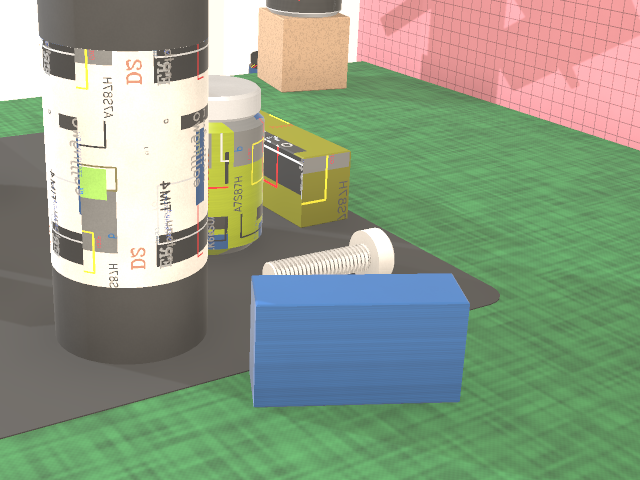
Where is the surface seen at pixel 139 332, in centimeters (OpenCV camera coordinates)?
(-8.5, 4.4, 49.6)

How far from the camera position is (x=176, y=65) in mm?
459

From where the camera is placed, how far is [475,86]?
103.1cm

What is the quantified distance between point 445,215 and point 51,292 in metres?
0.276

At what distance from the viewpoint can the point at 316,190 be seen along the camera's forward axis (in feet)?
2.214

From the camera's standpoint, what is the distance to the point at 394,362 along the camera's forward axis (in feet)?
1.542

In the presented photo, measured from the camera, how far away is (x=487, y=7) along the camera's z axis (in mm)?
998

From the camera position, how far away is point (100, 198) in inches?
18.51

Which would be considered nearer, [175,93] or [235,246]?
[175,93]

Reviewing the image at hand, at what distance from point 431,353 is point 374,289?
0.038m

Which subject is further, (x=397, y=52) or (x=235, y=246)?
(x=397, y=52)

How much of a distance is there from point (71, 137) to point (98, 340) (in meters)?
0.099

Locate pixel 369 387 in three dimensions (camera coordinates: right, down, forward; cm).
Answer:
(2.2, 6.6, 47.3)

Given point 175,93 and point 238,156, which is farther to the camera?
point 238,156

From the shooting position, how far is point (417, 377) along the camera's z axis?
474mm

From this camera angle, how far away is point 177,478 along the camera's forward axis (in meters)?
0.418

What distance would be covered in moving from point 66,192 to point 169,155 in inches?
1.99
